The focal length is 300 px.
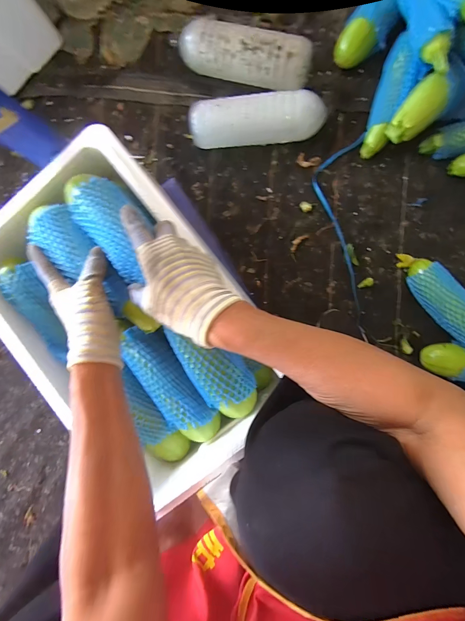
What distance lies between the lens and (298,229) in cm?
63.7

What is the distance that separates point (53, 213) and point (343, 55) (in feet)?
2.00

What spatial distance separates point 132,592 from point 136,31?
3.165 feet

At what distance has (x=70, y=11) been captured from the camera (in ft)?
2.15

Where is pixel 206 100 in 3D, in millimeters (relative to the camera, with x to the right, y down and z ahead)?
(-52, -416, 589)

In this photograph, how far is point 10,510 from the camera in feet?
2.43

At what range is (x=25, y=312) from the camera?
0.43m

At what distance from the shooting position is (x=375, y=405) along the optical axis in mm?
228

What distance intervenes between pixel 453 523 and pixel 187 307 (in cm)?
25.0

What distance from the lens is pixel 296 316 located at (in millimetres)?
646

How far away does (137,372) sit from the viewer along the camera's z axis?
431 mm

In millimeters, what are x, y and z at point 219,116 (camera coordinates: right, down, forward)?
(-25, -378, 578)

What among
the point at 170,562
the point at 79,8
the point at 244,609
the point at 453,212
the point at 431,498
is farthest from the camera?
the point at 79,8

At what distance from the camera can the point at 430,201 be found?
0.60 meters

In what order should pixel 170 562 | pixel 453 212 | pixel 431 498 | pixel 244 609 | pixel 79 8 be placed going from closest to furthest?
pixel 431 498, pixel 244 609, pixel 170 562, pixel 453 212, pixel 79 8

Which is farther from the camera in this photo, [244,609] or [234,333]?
[244,609]

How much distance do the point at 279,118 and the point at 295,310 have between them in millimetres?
378

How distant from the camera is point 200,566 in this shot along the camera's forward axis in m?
0.37

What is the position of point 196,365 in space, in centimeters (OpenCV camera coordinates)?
(-4.9, 7.4, 39.9)

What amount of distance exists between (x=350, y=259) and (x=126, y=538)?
57.1 centimetres

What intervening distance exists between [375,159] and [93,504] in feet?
2.38

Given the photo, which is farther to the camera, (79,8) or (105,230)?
(79,8)

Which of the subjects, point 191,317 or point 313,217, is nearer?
point 191,317
